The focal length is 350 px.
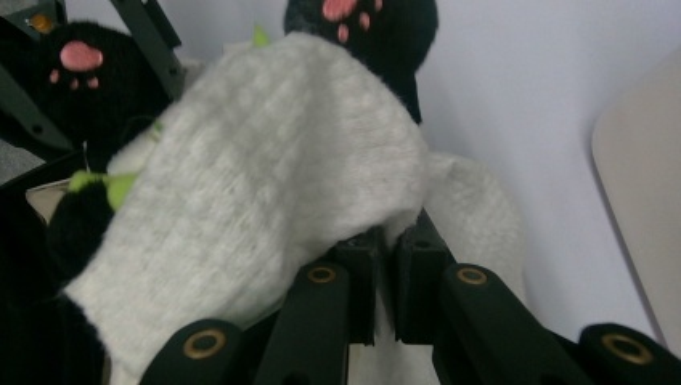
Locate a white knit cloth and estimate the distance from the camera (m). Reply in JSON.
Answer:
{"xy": [265, 183], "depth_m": 0.071}

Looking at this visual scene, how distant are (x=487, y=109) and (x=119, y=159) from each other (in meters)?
0.20

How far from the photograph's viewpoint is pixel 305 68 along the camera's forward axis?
0.252ft

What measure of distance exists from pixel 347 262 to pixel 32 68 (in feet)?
0.43

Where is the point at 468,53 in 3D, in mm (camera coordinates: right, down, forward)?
(86, -94, 235)

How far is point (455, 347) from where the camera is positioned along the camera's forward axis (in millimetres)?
66

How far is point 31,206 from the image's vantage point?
1.119 ft

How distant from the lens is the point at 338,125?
83 millimetres

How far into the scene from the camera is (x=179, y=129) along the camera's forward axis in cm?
6.7

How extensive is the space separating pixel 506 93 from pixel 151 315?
230 millimetres

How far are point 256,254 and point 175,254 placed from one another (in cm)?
1.5

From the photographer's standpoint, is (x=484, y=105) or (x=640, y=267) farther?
(x=484, y=105)

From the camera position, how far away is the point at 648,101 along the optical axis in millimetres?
162

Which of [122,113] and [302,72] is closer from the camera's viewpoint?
[302,72]

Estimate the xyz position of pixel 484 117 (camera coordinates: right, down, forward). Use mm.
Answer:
(92, -48, 223)

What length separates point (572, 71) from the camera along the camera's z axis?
0.22m

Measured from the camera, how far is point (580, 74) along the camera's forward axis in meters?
0.22

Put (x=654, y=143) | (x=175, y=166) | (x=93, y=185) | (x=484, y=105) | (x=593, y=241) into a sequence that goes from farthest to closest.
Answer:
(x=484, y=105) > (x=593, y=241) > (x=654, y=143) > (x=93, y=185) > (x=175, y=166)
